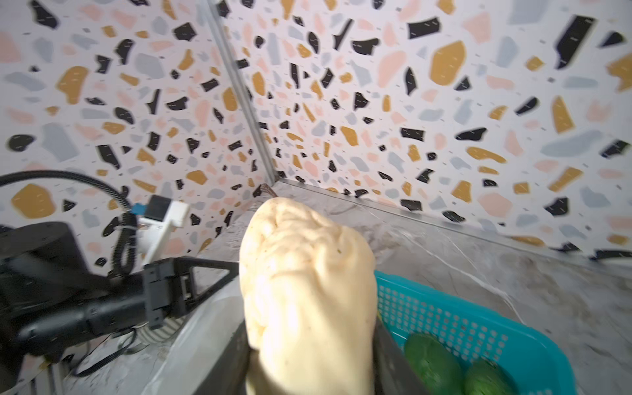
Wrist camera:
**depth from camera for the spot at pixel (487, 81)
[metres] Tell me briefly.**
Looks like 0.370 m.

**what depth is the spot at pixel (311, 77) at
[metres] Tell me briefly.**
Around 0.562 m.

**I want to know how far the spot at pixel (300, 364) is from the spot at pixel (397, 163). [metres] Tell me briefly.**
Close to 0.557 m.

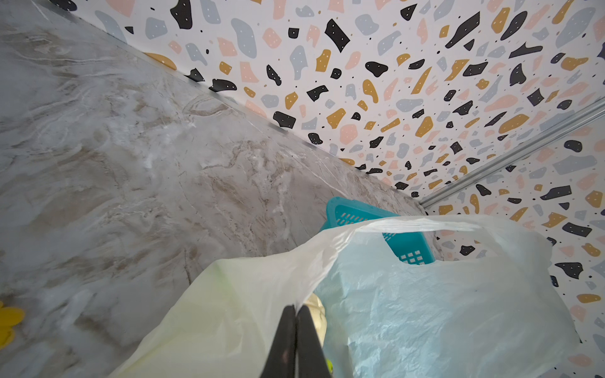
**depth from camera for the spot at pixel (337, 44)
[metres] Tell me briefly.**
Looks like 0.403 m.

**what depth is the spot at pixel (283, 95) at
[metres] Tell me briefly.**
Around 0.472 m.

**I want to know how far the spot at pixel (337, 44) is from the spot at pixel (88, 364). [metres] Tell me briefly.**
Close to 0.526 m.

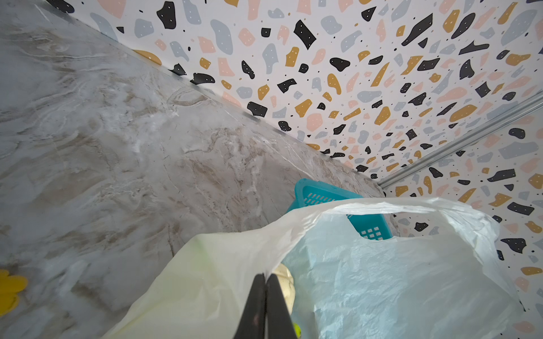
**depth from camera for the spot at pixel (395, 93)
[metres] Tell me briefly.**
Looks like 0.516 m.

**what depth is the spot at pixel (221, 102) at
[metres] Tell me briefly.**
Around 0.451 m.

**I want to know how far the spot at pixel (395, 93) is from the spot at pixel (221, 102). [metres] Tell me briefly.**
Close to 0.463 m.

